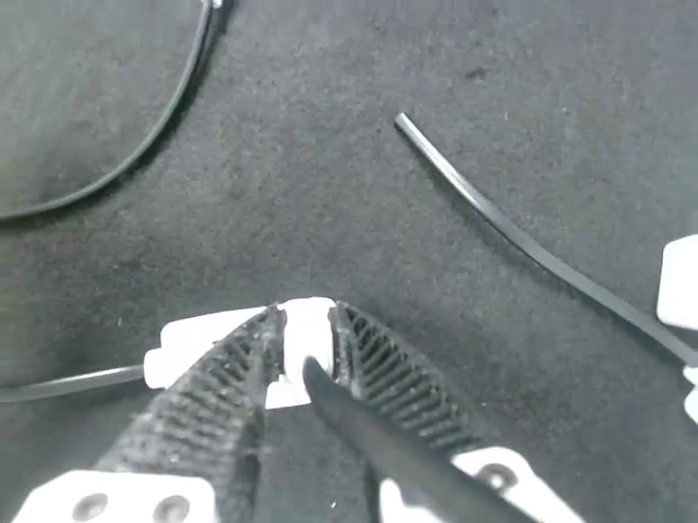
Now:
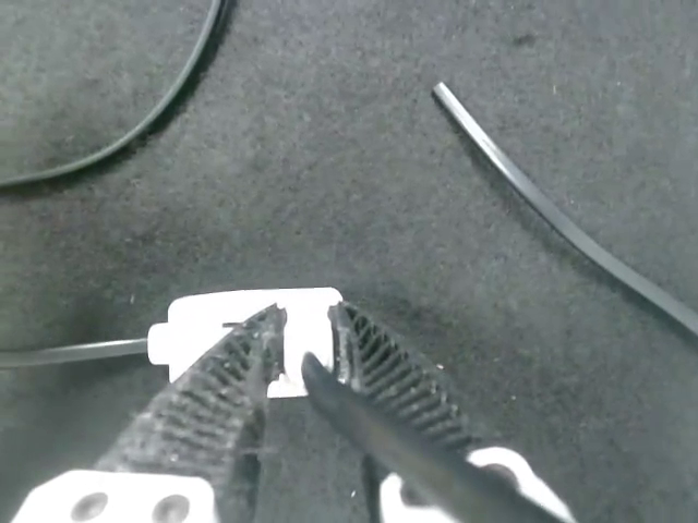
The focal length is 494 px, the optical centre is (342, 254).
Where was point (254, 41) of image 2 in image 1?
[230, 83]
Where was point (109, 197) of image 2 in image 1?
[98, 228]
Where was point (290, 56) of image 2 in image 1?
[263, 94]
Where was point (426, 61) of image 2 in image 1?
[388, 95]
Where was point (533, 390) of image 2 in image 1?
[502, 395]
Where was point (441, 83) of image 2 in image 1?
[402, 114]
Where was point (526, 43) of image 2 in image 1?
[477, 75]
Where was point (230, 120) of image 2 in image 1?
[210, 154]
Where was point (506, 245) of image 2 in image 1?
[469, 260]
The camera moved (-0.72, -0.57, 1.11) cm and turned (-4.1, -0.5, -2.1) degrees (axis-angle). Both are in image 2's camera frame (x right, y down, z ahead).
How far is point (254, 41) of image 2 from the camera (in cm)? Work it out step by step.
Match in image 1: (230, 83)
Lens distortion: small
Without the rotation = (230, 83) rotated by (4.1, 0.5, 2.1) degrees = (239, 39)
Shift in x = 239 - 254 = -15 px
Pixels from centre = 239 - 342 = -103 px
Depth = (focal length * move right - pixels from centre * move ahead) / shift = (494 * (-0.72) - (-103) * 1.11) / (-15) = (-355.68 - (-114.33)) / (-15) = -241.35 / (-15) = 16.1 cm
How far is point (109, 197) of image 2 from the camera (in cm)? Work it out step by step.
Match in image 1: (98, 228)
Lens distortion: small
Without the rotation = (98, 228) rotated by (4.1, 0.5, 2.1) degrees = (103, 184)
Shift in y = 184 - 197 = -13 px
Pixels from centre = 184 - 254 = -70 px
Depth = (focal length * move down - pixels from centre * move ahead) / shift = (494 * (-0.57) - (-70) * 1.11) / (-13) = (-281.58 - (-77.7)) / (-13) = -203.88 / (-13) = 15.7 cm
